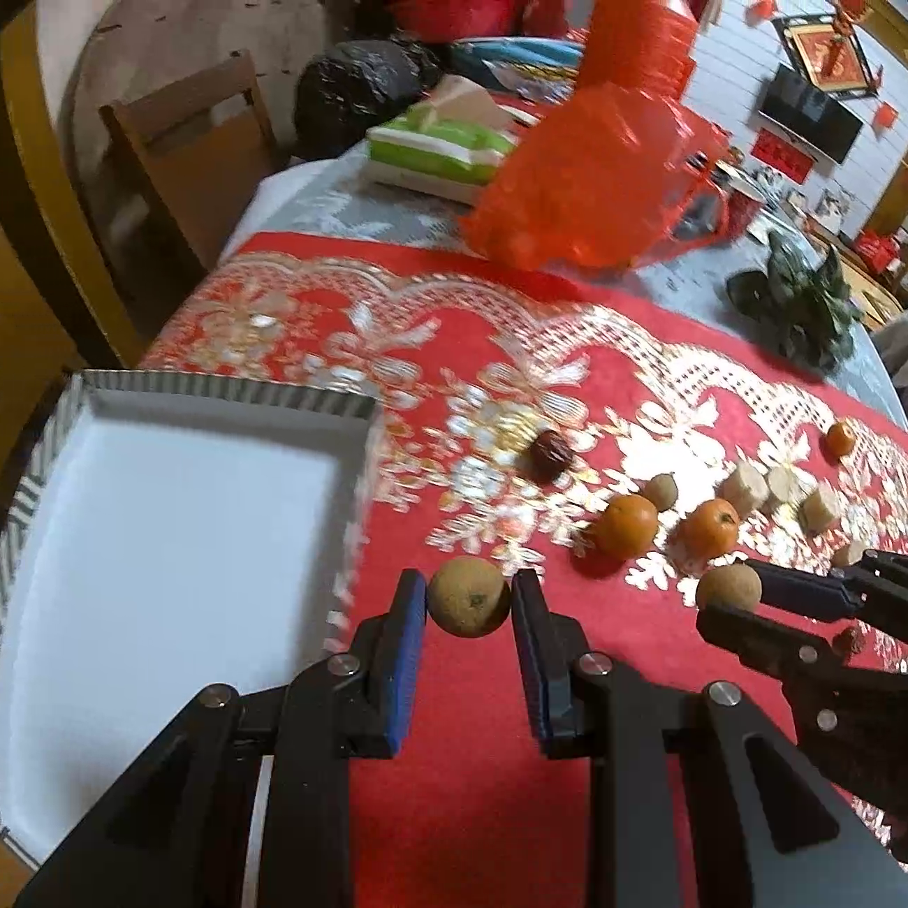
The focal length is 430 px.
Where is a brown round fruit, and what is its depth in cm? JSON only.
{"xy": [466, 597], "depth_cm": 11.3}
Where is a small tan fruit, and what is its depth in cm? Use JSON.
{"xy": [734, 584], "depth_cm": 13.7}
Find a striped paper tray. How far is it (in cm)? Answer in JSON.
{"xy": [179, 543], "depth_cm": 19.1}
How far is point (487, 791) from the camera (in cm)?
15.7
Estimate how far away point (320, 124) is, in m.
0.630
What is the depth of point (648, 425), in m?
0.266
